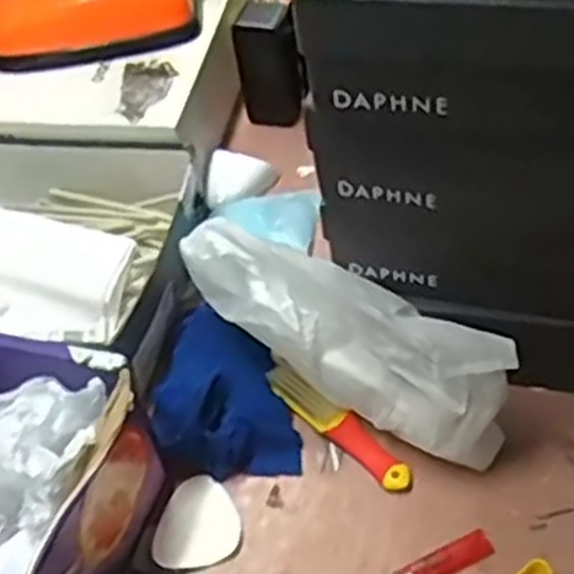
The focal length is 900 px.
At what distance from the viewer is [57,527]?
1.936ft

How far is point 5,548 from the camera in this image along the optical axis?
2.036 feet

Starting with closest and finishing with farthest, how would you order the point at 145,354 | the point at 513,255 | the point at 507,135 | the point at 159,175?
the point at 507,135 < the point at 513,255 < the point at 145,354 < the point at 159,175

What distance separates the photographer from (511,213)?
62.9cm

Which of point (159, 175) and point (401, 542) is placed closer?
point (401, 542)

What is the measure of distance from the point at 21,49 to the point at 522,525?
0.681 metres

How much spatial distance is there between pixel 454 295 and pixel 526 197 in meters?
0.130

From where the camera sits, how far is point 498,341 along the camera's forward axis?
2.125 ft

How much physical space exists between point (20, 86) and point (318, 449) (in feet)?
1.619

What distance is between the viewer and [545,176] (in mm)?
589

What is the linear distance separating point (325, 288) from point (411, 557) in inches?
8.72

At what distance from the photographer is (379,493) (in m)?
0.723

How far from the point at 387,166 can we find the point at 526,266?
136 mm

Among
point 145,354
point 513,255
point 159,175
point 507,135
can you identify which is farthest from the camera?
point 159,175

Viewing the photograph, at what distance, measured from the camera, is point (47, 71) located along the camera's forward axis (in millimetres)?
962

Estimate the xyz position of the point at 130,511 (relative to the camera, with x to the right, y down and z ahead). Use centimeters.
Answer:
(-11.8, 17.0, 68.3)

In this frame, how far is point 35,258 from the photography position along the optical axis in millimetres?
893

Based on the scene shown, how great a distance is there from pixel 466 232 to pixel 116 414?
0.283 m

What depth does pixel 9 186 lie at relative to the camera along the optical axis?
93.8cm

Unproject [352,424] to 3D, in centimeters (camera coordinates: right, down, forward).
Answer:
(5.5, 11.6, 75.5)

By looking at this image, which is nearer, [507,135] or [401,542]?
[507,135]

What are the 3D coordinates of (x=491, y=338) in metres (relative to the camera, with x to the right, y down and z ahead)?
(0.150, 0.038, 0.651)

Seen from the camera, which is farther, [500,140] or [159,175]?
[159,175]
